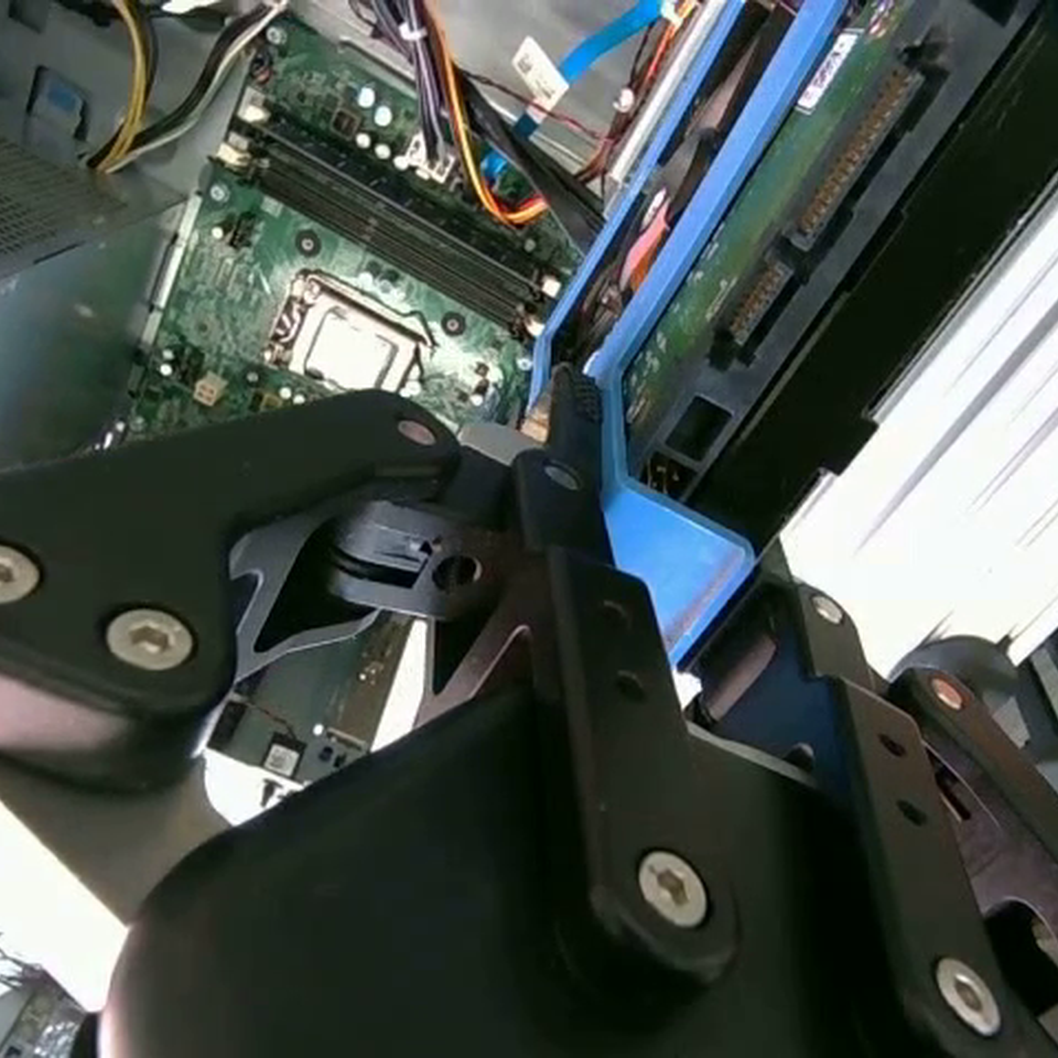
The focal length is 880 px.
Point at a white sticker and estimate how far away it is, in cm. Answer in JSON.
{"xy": [545, 82], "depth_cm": 32.9}
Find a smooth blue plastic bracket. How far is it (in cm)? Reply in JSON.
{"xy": [691, 563], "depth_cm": 13.3}
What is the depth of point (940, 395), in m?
0.45
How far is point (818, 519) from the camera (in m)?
0.48
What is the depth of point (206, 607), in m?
0.07
